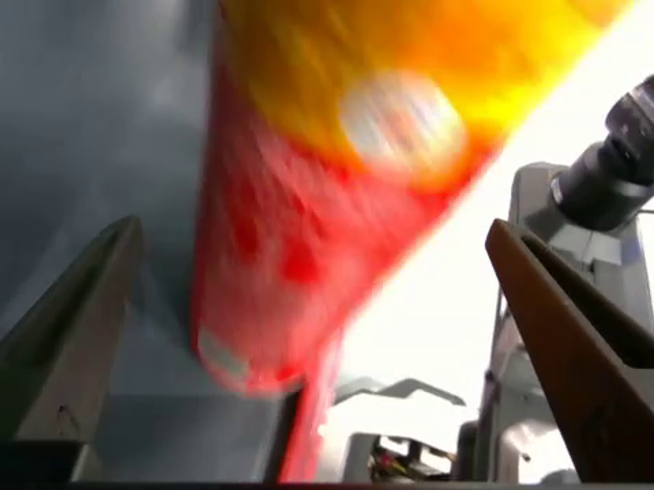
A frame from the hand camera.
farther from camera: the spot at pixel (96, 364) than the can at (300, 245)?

No

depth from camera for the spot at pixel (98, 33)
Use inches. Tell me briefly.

Estimated at 11.5 inches.

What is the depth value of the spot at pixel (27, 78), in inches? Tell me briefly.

The spot at pixel (27, 78) sits about 10.2 inches away.

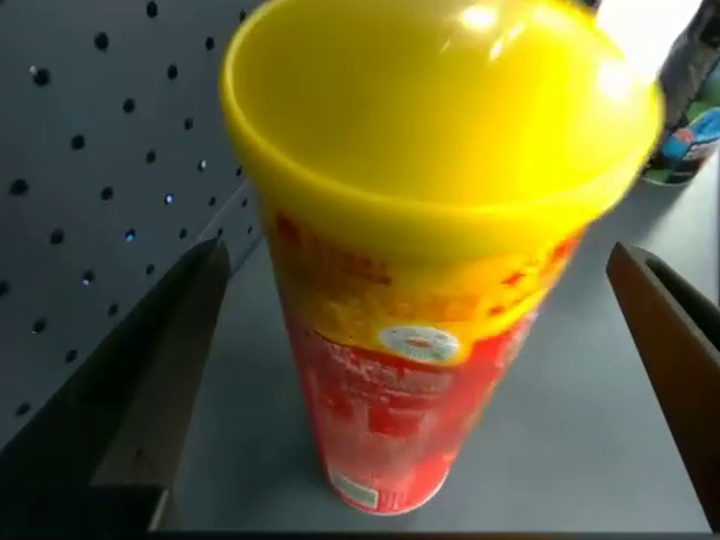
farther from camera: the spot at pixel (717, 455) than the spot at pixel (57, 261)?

No

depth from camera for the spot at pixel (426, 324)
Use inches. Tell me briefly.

Estimated at 3.3 inches.

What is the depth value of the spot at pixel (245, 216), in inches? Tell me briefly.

The spot at pixel (245, 216) sits about 12.2 inches away.

